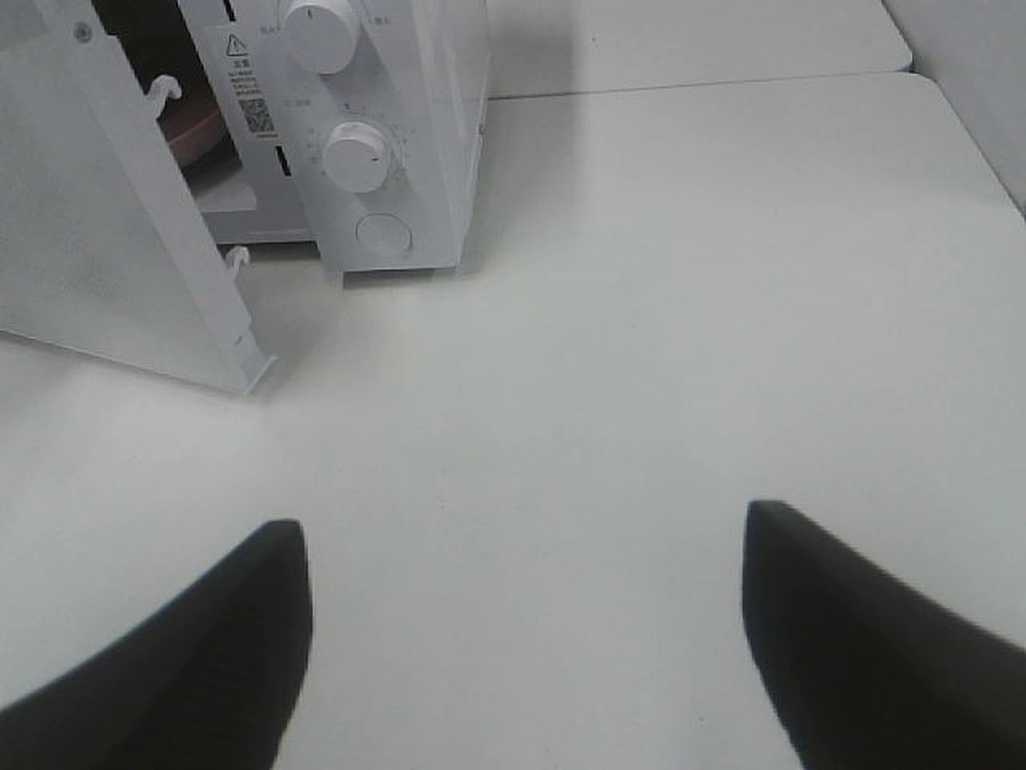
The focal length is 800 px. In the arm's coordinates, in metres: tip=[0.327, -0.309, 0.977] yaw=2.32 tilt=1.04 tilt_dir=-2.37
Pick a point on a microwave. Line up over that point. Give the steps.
Microwave: pixel (130, 124)
Going straight down, the gripper lands: below the picture
Error right in the picture ≈ -0.168 m
Error up in the picture ≈ 0.251 m
Picture right, in the arm's axes = (cos(yaw), sin(yaw)) = (cos(2.32), sin(2.32)) = (-0.681, 0.732)
Picture up, in the arm's axes = (-sin(yaw), cos(yaw)) = (-0.732, -0.681)
Move = error right × picture right + error up × picture up = -0.168 × (-0.681, 0.732) + 0.251 × (-0.732, -0.681) = (-0.069, -0.294) m
New position = tip + move = (0.327, -0.309) + (-0.069, -0.294) = (0.258, -0.603) m
Length of the move = √((-0.069)² + (-0.294)²) = 0.302 m
Already lined up (within 0.02 m)? 0.302 ≥ 0.02, so no
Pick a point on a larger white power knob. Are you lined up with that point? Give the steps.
Larger white power knob: pixel (318, 28)
Going straight down, the gripper lands: below the picture
Error right in the picture ≈ -0.101 m
Error up in the picture ≈ 0.337 m
Picture right, in the arm's axes = (cos(yaw), sin(yaw)) = (cos(2.32), sin(2.32)) = (-0.681, 0.732)
Picture up, in the arm's axes = (-sin(yaw), cos(yaw)) = (-0.732, -0.681)
Move = error right × picture right + error up × picture up = -0.101 × (-0.681, 0.732) + 0.337 × (-0.732, -0.681) = (-0.178, -0.303) m
New position = tip + move = (0.327, -0.309) + (-0.178, -0.303) = (0.149, -0.612) m
Length of the move = √((-0.178)² + (-0.303)²) = 0.351 m
Lined up (within 0.02 m)? 0.351 ≥ 0.02, so no
